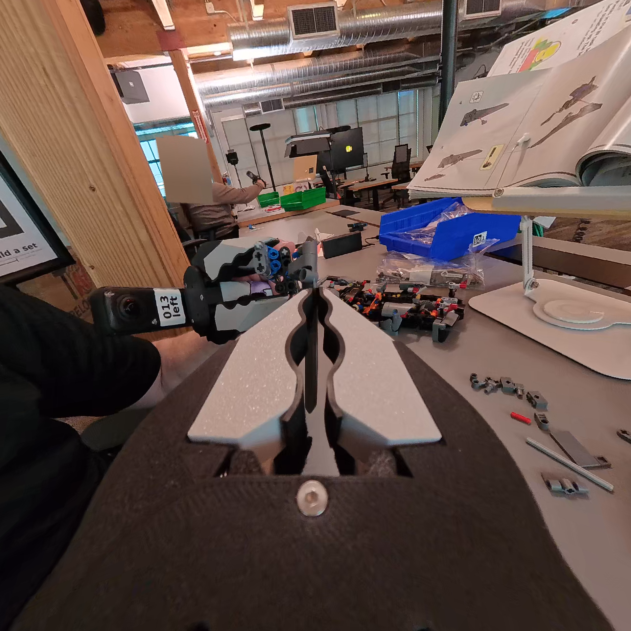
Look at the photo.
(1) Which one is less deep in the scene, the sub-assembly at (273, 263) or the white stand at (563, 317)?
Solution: The sub-assembly is closer.
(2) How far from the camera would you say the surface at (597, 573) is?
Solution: Depth: 16.5 cm.
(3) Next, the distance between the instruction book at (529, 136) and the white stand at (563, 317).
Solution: Somewhere around 24.9 cm.
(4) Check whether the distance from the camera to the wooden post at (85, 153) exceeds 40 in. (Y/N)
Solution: N
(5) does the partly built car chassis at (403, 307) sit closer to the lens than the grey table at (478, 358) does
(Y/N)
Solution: N
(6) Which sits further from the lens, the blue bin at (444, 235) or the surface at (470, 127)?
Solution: The blue bin at (444, 235) is deeper.
